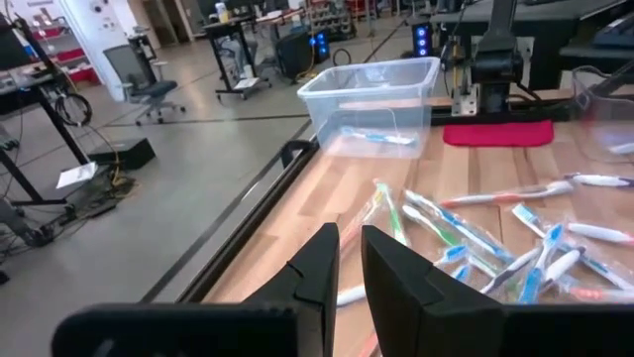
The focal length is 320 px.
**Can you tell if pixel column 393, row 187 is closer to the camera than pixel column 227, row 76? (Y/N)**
Y

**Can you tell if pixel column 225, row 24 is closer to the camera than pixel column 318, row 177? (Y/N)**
N

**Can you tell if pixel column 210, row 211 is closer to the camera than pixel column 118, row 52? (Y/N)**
Y

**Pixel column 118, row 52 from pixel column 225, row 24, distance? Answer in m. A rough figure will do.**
1.4 metres

